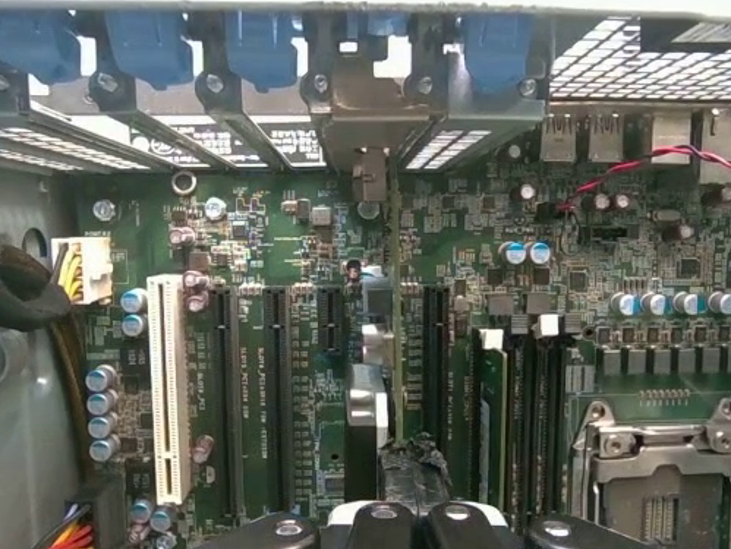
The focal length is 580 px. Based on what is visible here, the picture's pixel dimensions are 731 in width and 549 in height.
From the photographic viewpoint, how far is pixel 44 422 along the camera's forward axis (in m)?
0.207

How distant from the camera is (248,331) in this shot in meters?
0.226

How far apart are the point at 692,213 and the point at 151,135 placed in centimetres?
20.2

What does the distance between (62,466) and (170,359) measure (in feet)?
0.196

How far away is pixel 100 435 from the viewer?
8.63 inches

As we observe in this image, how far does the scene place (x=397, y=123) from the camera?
12.4cm

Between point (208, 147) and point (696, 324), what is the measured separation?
0.652 feet

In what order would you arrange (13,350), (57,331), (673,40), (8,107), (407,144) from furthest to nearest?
1. (57,331)
2. (13,350)
3. (407,144)
4. (8,107)
5. (673,40)

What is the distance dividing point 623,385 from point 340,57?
18.3 cm

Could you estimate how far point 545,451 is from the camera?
0.230 metres

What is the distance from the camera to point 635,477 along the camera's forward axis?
23.1 cm

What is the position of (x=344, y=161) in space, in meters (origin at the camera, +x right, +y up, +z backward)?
(-0.006, 0.036, -0.186)

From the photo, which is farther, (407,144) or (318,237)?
(318,237)

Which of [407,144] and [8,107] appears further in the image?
[407,144]

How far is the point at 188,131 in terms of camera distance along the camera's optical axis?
0.482ft

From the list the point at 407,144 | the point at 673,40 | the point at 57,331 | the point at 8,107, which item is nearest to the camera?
the point at 673,40

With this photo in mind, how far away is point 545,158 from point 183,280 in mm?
141

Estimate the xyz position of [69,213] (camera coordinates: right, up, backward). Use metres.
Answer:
(-0.112, 0.023, -0.221)

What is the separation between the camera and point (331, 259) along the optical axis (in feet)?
0.739

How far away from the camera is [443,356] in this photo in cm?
22.2

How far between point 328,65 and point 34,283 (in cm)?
12.3

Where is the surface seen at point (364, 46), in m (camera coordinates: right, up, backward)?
(0.000, 0.045, -0.114)

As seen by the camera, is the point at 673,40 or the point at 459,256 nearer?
the point at 673,40
